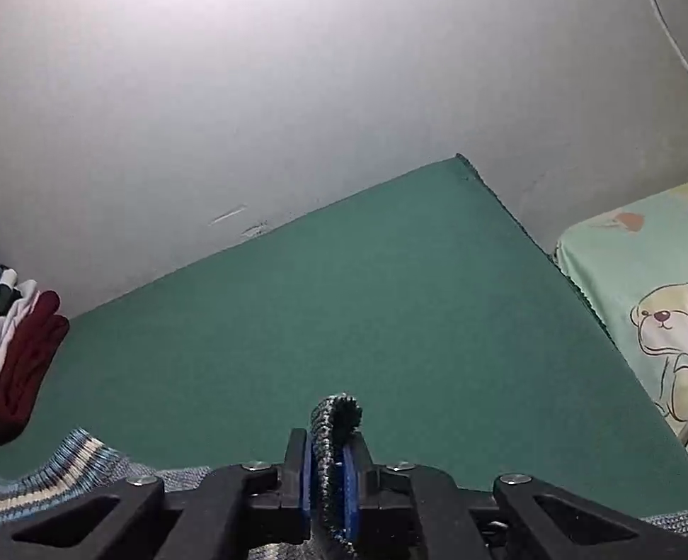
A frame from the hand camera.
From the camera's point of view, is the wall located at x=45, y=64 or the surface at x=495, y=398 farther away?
The wall located at x=45, y=64.
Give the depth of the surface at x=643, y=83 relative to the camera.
0.527 m.
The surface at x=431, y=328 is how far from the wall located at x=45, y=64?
0.456 m.
